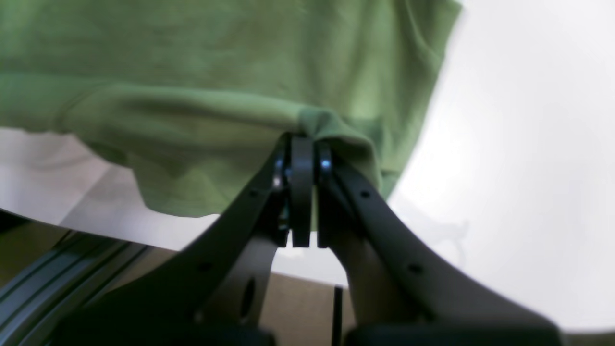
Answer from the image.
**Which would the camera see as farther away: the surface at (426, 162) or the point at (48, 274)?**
The point at (48, 274)

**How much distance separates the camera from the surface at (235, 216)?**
74 millimeters

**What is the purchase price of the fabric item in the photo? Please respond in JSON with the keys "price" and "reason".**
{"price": null, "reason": "The price of the fabric cannot be determined from the photo."}

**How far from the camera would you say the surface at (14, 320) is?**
247 millimeters

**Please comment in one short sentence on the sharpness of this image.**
The image is noticeably blurry.

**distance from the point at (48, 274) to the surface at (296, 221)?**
351 millimeters

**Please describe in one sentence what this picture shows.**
The picture shows a dark gripper at a folded piece of green fabric that lies on a white surface, with a brown area visible beyond the surface's edge.

